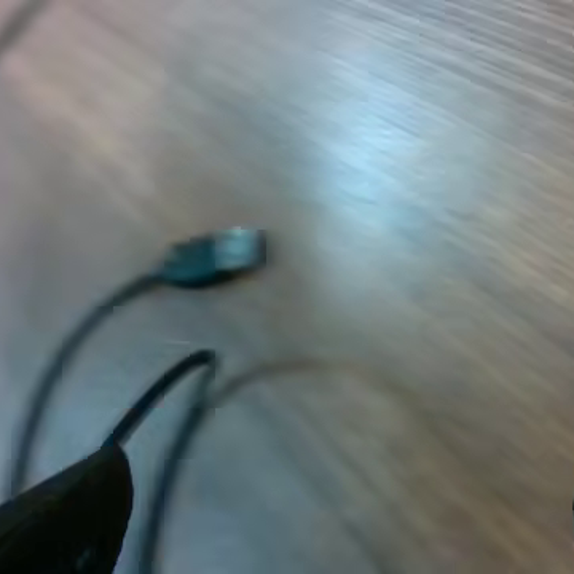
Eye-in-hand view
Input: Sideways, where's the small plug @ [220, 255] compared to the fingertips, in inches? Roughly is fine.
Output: The arm's lateral step to align the jaws with the small plug @ [220, 255] is 2 in to the left.
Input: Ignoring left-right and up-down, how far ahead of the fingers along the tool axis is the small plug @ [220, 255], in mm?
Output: Counting only the direction the gripper points, the small plug @ [220, 255] is ahead of the jaw tips by 79 mm.
